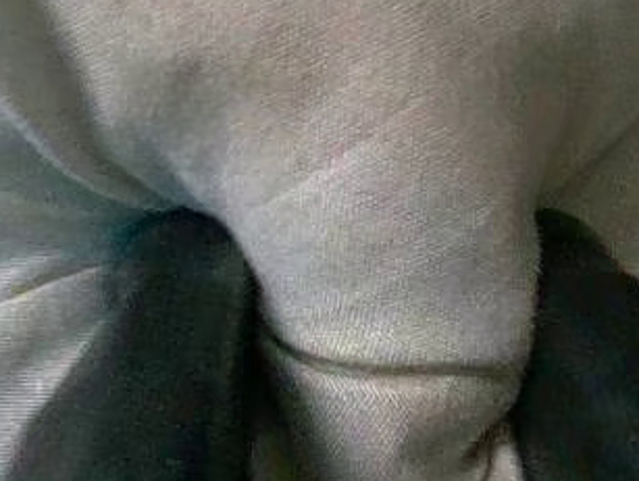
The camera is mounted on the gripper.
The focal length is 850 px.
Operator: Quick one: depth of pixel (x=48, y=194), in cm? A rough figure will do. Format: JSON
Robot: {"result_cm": 8}
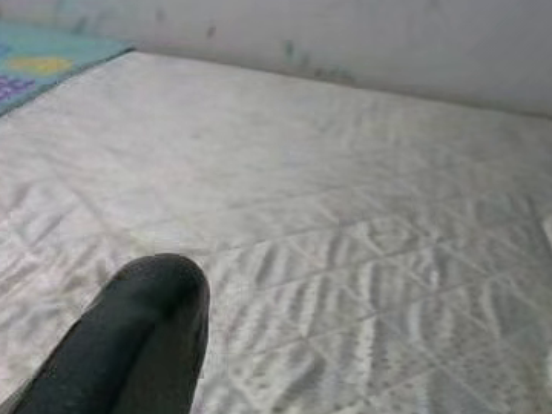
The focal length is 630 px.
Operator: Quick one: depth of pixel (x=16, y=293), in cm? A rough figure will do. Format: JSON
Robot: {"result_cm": 70}
